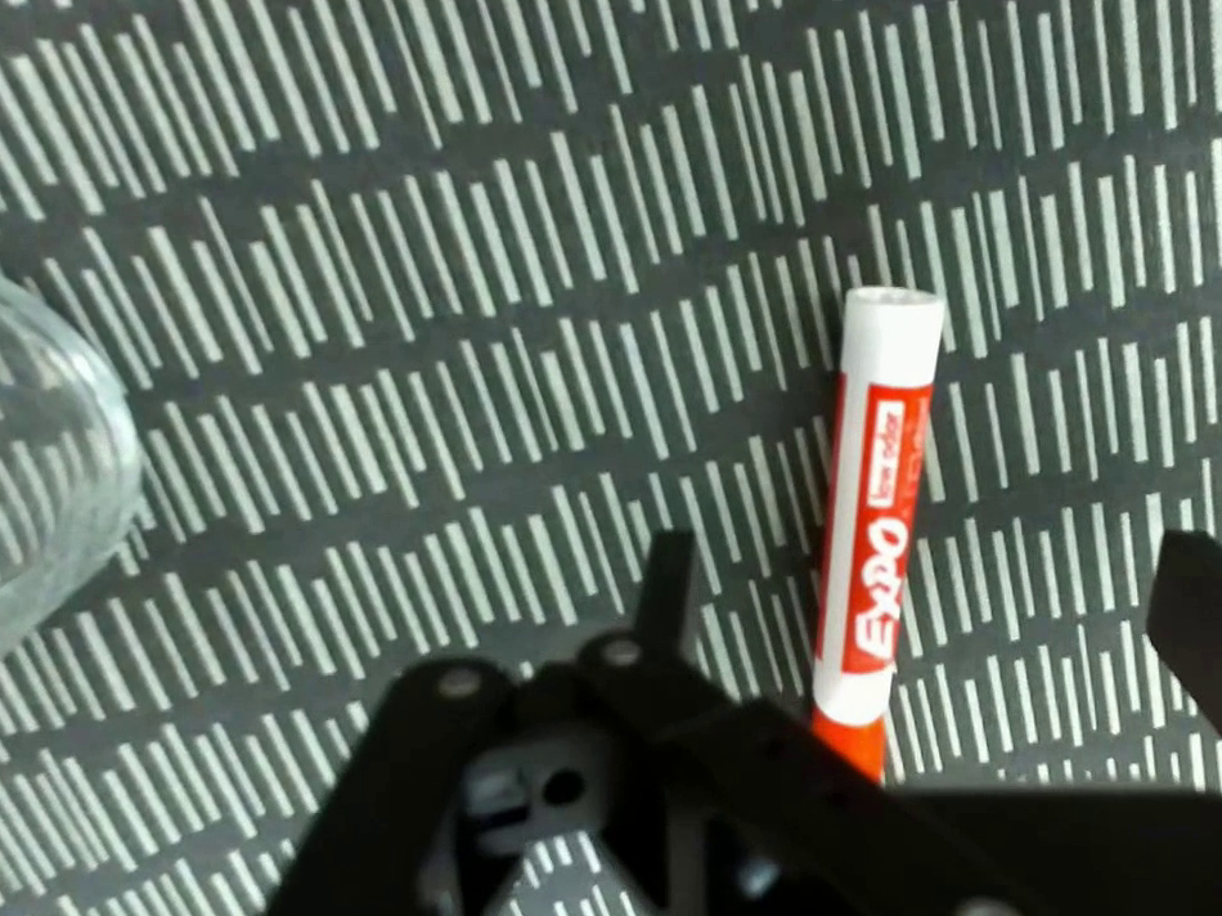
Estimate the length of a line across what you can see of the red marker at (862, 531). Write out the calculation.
Actual span ~ 1.7 cm
Edge pixels: (826, 528), (910, 536)
Span in the image = sqrt((910 - 826)**2 + (536 - 528)**2) = 84 px
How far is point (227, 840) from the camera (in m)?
0.219
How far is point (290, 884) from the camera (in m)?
0.082
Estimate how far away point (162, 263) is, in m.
0.174
